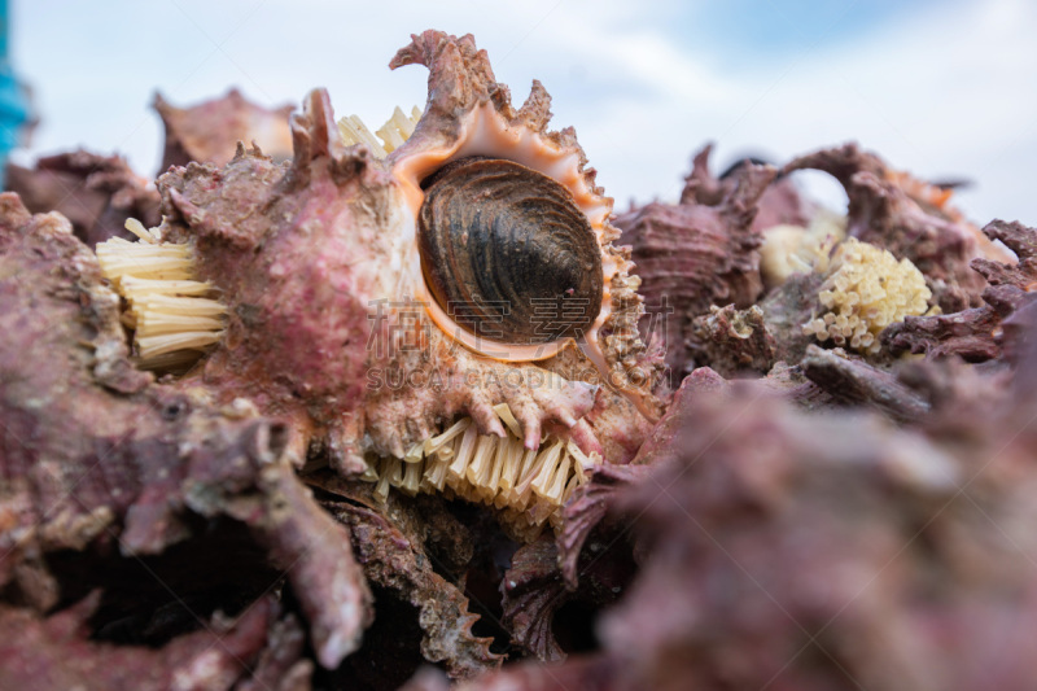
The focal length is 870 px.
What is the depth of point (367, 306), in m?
0.135
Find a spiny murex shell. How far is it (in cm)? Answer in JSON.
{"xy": [373, 288], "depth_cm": 13.7}
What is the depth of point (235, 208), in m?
0.141
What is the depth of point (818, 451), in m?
0.085
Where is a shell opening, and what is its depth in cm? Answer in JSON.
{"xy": [533, 158], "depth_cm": 16.7}
